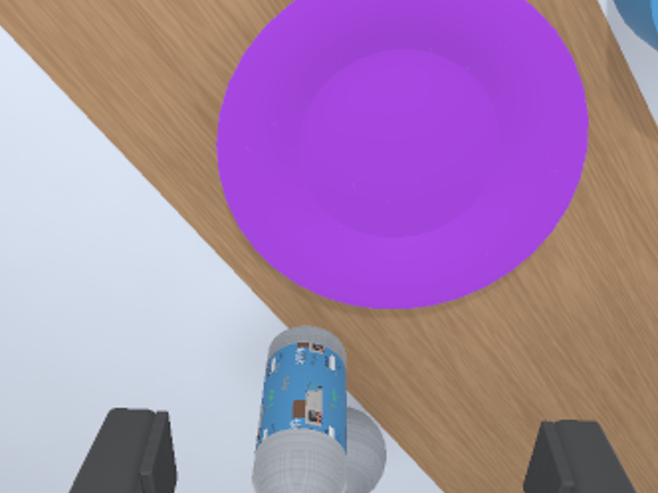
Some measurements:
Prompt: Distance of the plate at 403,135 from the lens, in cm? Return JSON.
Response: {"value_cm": 32.6}

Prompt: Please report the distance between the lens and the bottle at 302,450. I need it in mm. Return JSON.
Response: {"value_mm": 311}

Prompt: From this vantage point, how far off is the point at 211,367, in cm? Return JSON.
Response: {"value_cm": 40.9}

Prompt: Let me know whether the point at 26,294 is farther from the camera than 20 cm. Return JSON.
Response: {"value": true}

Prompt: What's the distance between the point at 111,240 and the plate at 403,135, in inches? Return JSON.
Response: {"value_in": 6.3}

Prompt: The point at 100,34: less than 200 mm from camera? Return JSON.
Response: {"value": false}

